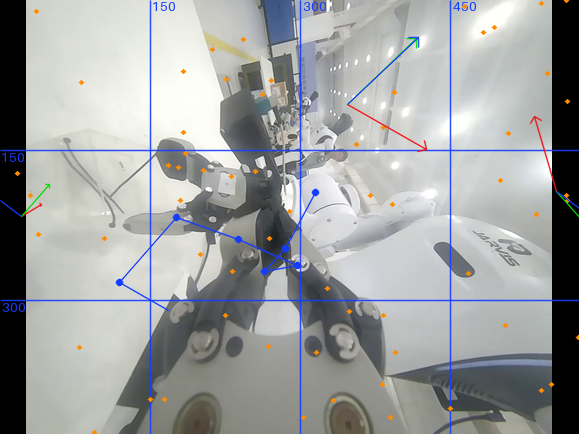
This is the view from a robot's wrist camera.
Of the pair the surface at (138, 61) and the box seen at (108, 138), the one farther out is the surface at (138, 61).
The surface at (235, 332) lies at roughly 63 mm from the camera.
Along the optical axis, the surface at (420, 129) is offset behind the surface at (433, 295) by 3883 mm.
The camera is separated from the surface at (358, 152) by 6097 mm.
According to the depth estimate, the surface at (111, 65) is 260 mm from the camera.
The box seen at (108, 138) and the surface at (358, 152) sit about 6820 mm from each other.
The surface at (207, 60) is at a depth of 546 mm.
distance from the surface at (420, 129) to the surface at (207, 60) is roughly 5208 mm
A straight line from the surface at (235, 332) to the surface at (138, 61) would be 443 mm long.
